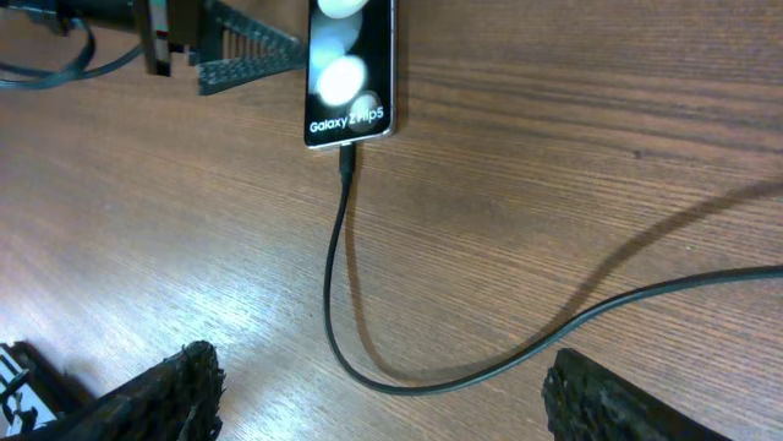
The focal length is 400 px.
[request] Which way in the image, up or down, should the robot move the long thin black charger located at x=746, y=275 to put it at the phone?
[reply] Up
[request] If someone dragged the long thin black charger to the phone, would that drag bring the object closer to the camera or farther from it?
[reply] Farther
[request] Taking the phone as the fixed target, in which direction, right or left, must the long thin black charger travel within the frame?
[reply] Left
